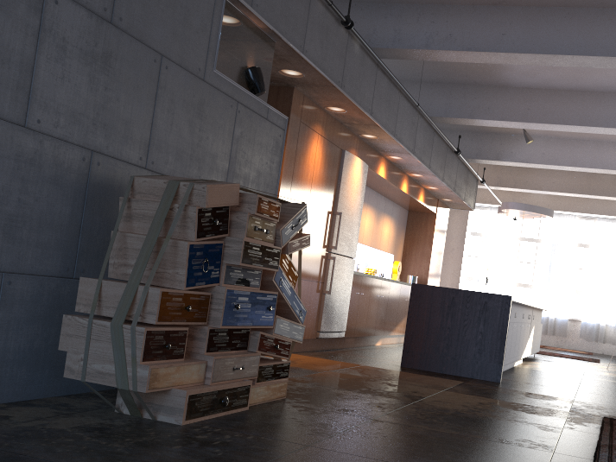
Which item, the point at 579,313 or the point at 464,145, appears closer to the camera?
the point at 464,145

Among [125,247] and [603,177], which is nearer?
[125,247]

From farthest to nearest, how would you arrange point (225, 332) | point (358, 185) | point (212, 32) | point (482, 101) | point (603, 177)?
1. point (603, 177)
2. point (482, 101)
3. point (358, 185)
4. point (212, 32)
5. point (225, 332)

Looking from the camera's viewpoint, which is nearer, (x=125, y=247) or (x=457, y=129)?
(x=125, y=247)

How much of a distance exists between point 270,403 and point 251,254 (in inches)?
41.0

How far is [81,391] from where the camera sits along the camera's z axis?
4.37m

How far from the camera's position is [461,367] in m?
8.30

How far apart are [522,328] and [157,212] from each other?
7.99m

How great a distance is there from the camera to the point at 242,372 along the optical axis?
446 centimetres

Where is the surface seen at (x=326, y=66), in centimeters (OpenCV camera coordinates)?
(17, -152, 719)

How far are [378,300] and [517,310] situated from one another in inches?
86.2

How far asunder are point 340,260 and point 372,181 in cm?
238

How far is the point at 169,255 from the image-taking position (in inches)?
157

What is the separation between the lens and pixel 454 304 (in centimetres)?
842

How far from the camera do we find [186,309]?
3.98 metres

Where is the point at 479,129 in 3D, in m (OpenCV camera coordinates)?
(3.06, -1.83, 13.62)

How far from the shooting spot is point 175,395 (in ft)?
12.6

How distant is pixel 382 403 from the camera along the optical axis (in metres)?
5.40

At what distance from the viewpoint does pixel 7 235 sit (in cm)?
376

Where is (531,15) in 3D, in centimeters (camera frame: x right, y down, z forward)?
(233, -225, 793)

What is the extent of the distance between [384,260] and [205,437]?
34.5ft

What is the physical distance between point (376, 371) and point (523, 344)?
4413 millimetres

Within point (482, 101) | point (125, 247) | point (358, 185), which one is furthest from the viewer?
point (482, 101)
